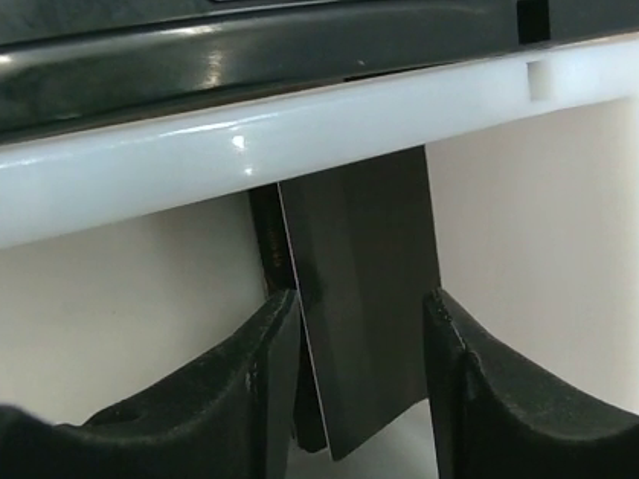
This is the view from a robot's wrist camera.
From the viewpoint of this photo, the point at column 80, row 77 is 6.6 cm away.
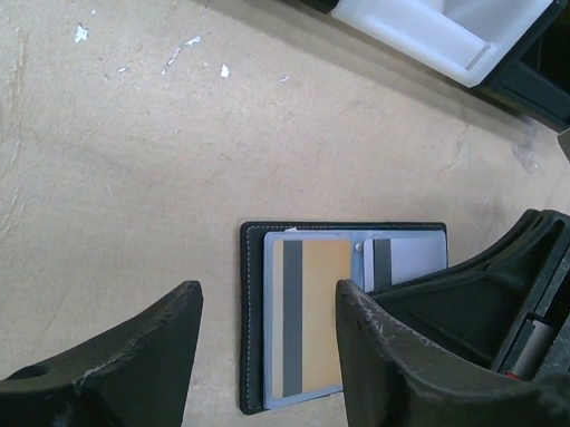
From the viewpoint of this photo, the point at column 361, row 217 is 27.7 cm away.
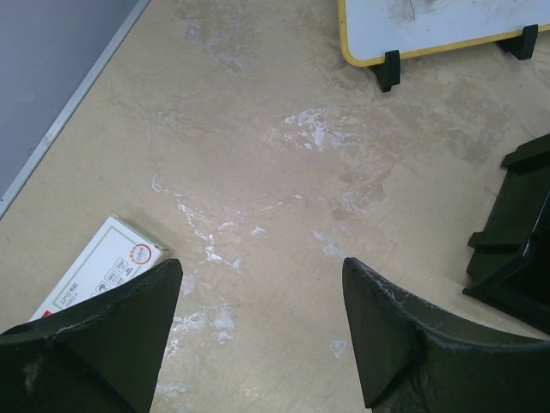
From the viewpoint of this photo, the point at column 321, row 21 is 35.4 cm away.
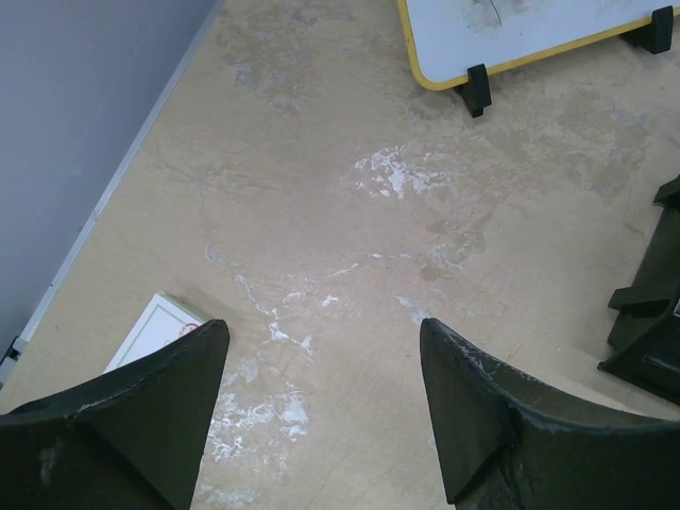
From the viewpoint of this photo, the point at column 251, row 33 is 38.1 cm away.
